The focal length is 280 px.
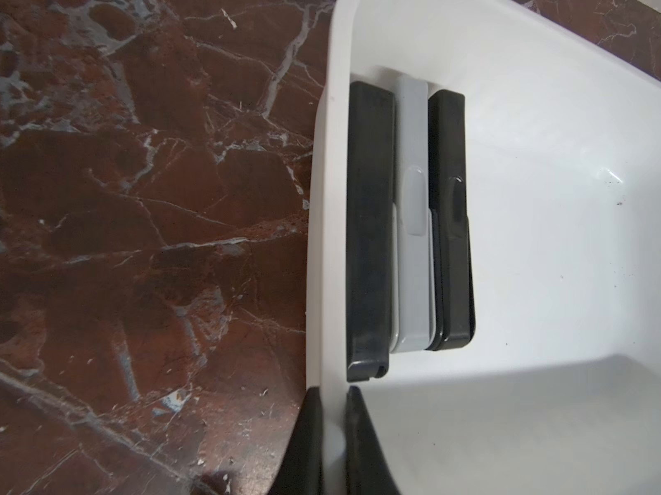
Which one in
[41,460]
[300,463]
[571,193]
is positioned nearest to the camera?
[300,463]

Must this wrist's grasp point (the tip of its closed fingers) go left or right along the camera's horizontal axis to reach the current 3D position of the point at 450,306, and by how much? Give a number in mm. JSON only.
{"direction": "right", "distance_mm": 66}

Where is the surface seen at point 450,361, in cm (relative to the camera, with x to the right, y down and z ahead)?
(8.1, 7.2, 18.6)

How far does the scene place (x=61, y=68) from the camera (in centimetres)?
13.7

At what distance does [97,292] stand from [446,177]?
0.19 m

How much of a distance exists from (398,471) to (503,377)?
0.10 metres

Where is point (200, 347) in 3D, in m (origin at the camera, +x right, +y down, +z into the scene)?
(-0.069, 0.050, 0.148)

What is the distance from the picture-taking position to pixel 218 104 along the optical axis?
0.524ft

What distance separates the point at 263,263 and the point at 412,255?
8.4 centimetres

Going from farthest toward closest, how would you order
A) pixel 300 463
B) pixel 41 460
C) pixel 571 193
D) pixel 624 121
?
pixel 571 193, pixel 624 121, pixel 41 460, pixel 300 463

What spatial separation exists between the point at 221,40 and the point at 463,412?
261 millimetres

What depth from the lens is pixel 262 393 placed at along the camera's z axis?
0.16m

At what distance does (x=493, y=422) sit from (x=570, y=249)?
0.15 meters

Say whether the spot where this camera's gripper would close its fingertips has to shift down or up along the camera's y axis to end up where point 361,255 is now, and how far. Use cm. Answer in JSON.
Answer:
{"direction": "up", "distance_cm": 4.6}

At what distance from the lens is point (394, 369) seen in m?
0.17

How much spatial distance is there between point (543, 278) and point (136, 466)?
0.28m

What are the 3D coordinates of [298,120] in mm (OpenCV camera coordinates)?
(-20, -75, 175)

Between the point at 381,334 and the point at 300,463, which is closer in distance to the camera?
the point at 300,463

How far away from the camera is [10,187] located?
5.01 inches

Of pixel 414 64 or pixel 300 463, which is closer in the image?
pixel 300 463

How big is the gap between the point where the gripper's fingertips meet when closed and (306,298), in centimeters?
7.6

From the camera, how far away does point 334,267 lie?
0.09 meters

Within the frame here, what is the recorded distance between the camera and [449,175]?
159mm

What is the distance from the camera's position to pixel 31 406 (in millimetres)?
124

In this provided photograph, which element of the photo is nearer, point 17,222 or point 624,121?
point 17,222

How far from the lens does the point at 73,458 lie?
0.419 ft

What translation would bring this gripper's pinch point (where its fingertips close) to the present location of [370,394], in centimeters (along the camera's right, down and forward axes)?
(2.3, 3.3, 7.2)
